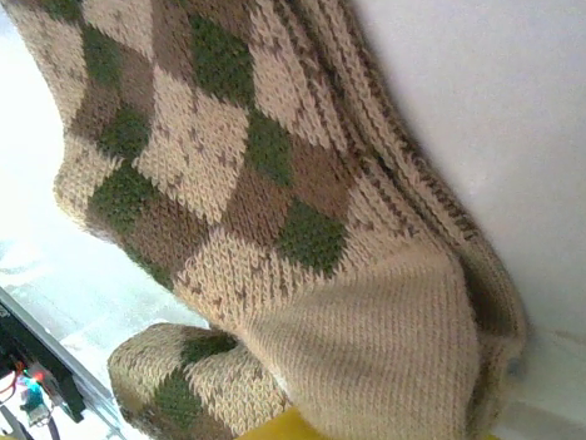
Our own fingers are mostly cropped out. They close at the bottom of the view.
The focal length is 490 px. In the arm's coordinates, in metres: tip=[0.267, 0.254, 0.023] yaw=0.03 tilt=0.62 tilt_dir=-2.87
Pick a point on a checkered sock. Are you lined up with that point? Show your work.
Checkered sock: at (218, 169)
Spot straight below the gripper: (409, 375)
Error right in the picture ≈ -0.037 m
Error up in the picture ≈ 0.041 m
Picture right, in the arm's axes = (cos(yaw), sin(yaw)) = (cos(0.03), sin(0.03)) = (1.000, 0.030)
Picture up, in the arm's axes = (-sin(yaw), cos(yaw)) = (-0.030, 1.000)
Move = error right × picture right + error up × picture up = -0.037 × (1.000, 0.030) + 0.041 × (-0.030, 1.000) = (-0.038, 0.040) m
Goal = tip + move = (0.267, 0.254) + (-0.038, 0.040) = (0.229, 0.294) m
Distance to move = √((-0.038)² + 0.040²) = 0.055 m
Lined up (within 0.02 m)? 0.055 ≥ 0.02, so no
